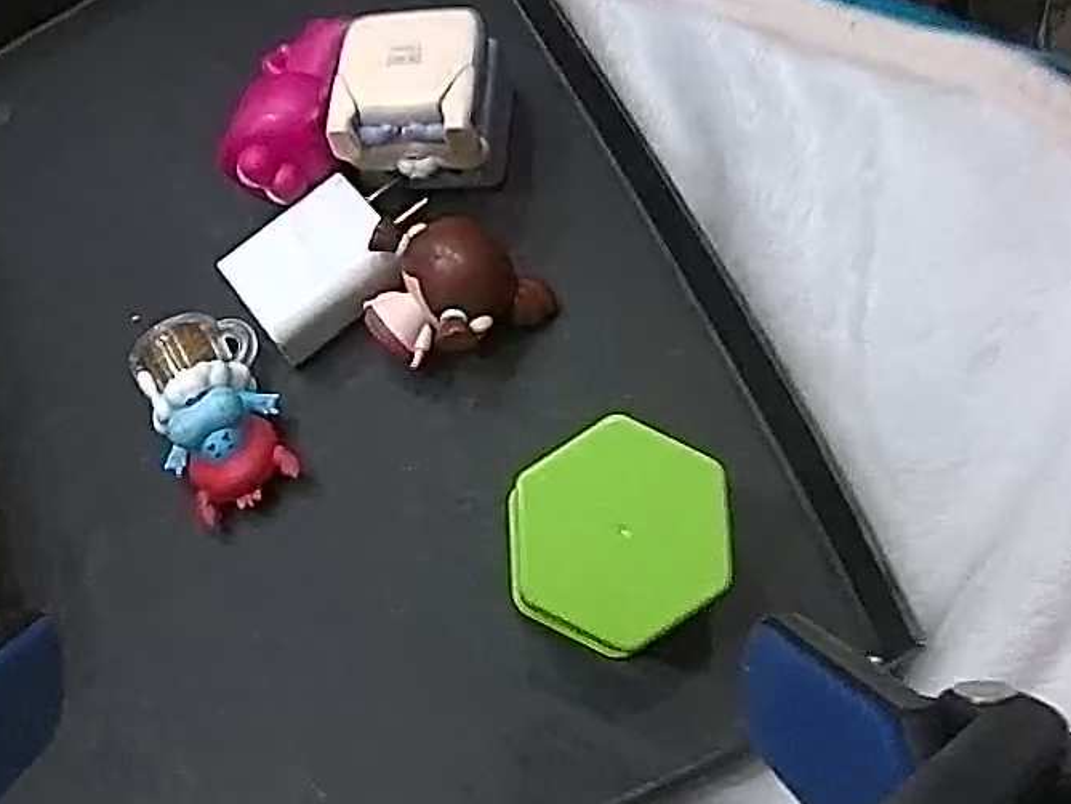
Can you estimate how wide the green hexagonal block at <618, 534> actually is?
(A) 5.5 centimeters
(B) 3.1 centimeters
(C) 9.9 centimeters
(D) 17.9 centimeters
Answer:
(A) 5.5 centimeters
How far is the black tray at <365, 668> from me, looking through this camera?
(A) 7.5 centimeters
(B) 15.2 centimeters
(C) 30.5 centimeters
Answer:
(C) 30.5 centimeters
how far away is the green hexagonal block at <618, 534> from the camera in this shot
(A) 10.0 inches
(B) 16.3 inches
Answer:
(A) 10.0 inches
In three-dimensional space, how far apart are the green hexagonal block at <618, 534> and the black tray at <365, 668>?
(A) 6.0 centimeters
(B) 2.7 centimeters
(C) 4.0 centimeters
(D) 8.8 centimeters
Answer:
(D) 8.8 centimeters
